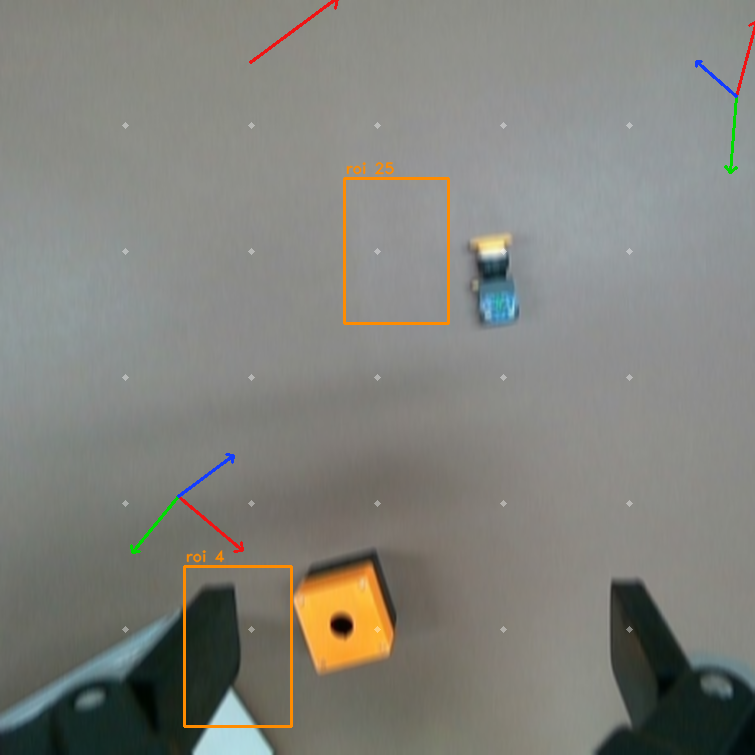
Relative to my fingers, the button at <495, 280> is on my right.
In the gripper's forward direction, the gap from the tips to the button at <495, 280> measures 420 mm.
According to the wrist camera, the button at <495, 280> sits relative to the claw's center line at 87 mm up.
